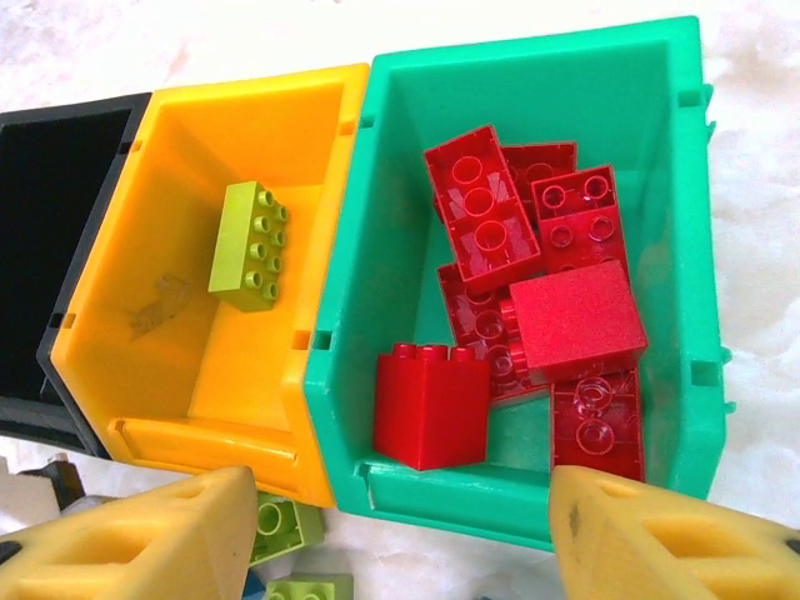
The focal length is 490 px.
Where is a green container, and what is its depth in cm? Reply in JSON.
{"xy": [500, 499], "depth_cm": 16.5}
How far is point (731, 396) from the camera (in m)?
0.19
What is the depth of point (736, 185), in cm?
21.8
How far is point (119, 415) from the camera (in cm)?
22.5
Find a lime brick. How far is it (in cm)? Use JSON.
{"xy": [250, 244], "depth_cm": 25.5}
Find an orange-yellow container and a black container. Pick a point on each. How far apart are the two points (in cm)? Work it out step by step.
Orange-yellow container: at (213, 413), depth ≈ 26.0 cm
Black container: at (50, 250), depth ≈ 31.1 cm
Gap in the image plane ≈ 15.5 cm
Depth gap = 31.1 - 26.0 = 5.1 cm
Distance = sqrt(gap in the image plane^2 + depth gap^2) = sqrt(15.5^2 + 5.1^2) = 16.3 cm
